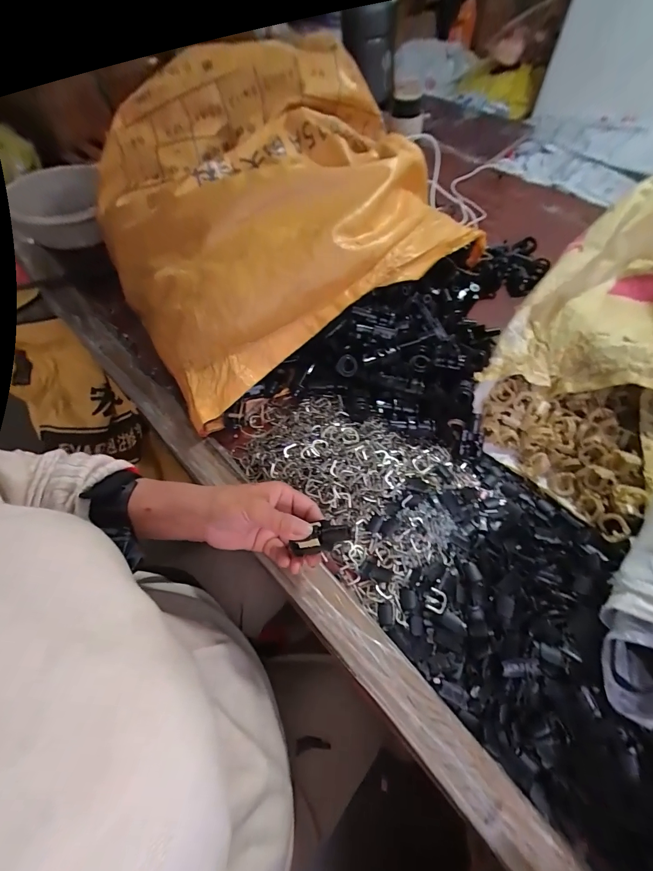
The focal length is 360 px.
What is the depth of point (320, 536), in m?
0.299
